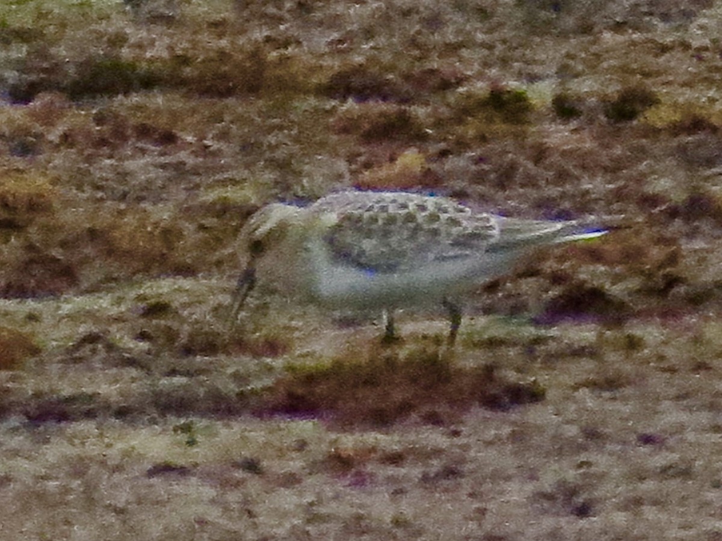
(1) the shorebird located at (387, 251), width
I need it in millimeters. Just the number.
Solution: 60
